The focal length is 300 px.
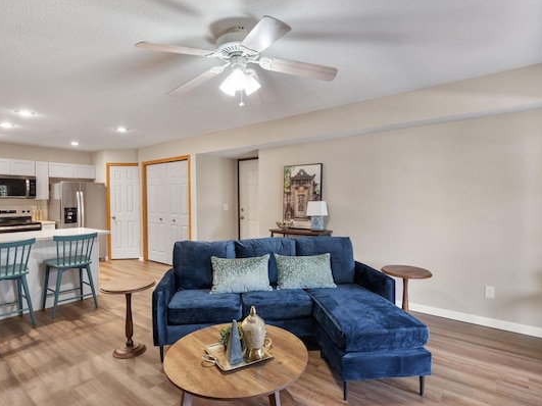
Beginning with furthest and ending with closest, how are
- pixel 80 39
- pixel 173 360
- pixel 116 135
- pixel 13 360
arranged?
pixel 116 135
pixel 13 360
pixel 80 39
pixel 173 360

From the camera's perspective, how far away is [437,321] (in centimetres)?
322

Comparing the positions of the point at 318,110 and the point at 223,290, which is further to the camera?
the point at 318,110

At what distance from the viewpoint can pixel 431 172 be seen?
336cm

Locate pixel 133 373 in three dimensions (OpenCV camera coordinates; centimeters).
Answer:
(-105, 130, 228)

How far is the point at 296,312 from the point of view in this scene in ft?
8.37

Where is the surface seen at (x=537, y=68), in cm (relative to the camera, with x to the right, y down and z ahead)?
(228, -115, 256)

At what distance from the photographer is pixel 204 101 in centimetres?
336

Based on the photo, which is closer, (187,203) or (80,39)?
(80,39)

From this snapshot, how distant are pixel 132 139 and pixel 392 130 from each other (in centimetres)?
431

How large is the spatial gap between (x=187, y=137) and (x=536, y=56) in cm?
466

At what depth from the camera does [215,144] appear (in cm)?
497

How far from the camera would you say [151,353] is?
8.46 feet

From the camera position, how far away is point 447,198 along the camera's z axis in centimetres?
327

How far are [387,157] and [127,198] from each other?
17.2 feet

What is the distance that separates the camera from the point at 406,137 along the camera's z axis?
349 cm

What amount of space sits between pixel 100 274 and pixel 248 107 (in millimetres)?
3837

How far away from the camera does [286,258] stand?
2994 mm

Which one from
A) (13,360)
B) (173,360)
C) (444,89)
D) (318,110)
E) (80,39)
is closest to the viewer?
(173,360)

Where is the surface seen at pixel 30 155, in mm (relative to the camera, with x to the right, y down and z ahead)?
(-4749, -937, 5791)

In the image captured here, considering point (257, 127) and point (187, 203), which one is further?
point (187, 203)

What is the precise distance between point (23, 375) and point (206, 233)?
11.2 ft

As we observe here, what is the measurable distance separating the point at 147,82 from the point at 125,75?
204mm
